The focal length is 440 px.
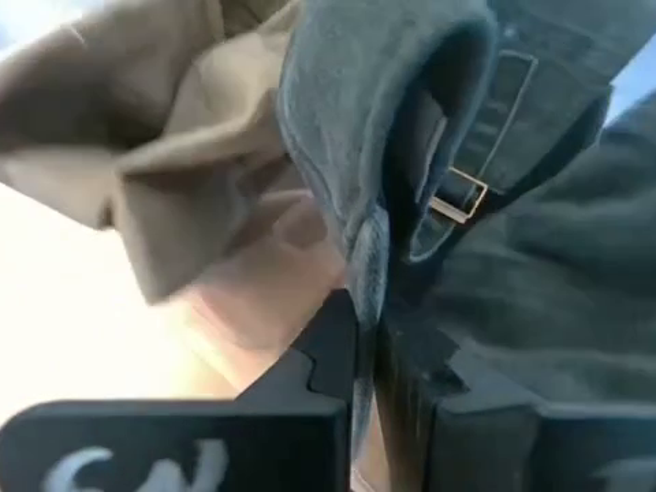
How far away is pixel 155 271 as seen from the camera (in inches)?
5.83

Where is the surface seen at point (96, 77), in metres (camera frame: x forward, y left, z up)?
(0.157, 0.083, 0.061)

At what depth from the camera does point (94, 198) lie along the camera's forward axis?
0.496 feet

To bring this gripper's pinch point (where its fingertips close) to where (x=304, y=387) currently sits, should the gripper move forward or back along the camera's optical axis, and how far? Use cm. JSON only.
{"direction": "back", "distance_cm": 4.7}

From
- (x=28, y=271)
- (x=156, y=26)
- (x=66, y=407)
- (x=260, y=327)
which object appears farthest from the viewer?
(x=28, y=271)

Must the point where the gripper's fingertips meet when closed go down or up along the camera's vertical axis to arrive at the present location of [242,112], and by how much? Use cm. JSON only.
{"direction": "up", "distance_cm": 6.2}

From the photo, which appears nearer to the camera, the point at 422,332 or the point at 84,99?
the point at 422,332

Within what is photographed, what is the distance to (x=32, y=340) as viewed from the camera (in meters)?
0.300

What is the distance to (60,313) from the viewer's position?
312 mm

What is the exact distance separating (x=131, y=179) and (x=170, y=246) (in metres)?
0.026

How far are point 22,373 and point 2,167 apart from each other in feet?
0.655

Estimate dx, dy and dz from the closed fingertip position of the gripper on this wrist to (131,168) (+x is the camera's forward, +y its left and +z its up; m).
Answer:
(0.031, 0.072, 0.043)

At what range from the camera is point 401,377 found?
80mm

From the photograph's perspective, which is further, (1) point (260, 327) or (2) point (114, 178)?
(1) point (260, 327)

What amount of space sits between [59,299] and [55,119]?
0.210 meters

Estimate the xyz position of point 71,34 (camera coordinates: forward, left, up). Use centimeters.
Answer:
(14.5, 8.6, 7.1)

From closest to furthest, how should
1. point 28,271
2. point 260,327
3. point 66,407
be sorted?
point 66,407 → point 260,327 → point 28,271

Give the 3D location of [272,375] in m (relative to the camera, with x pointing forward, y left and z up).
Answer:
(0.064, 0.008, -0.019)

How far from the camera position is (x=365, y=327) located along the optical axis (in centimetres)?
8.9

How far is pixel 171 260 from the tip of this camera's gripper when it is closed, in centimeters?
7.8

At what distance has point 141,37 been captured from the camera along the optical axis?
0.160m

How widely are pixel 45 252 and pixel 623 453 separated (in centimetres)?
40.3

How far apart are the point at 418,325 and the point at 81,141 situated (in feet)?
0.484

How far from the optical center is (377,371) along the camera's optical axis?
9.6cm

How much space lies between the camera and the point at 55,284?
1.079ft
